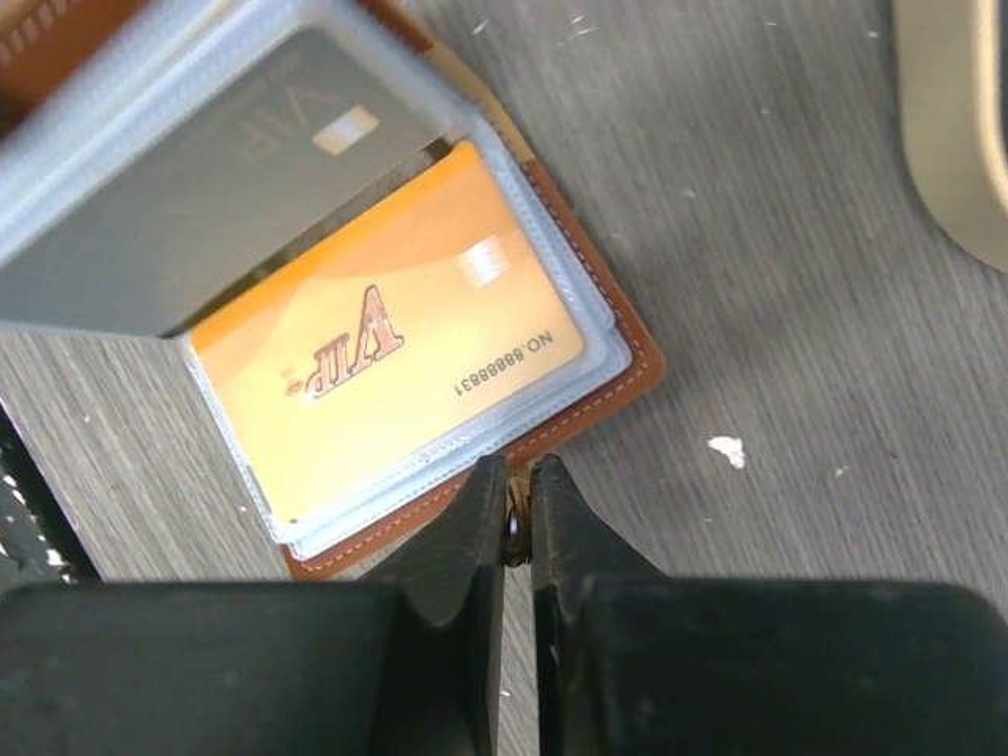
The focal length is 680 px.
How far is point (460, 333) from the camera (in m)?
0.148
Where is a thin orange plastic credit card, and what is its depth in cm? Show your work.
Position in the image: (410, 322)
Edge pixels: (228, 424), (528, 244)
Apparent span = sqrt((528 - 228)^2 + (424 - 244)^2) = 350 px
Physical span: about 8.2 cm
Distance = focal length * physical span / apparent span = 680 * 8.2 / 350 = 15.9 cm
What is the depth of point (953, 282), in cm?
15.2
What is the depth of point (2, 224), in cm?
10.6
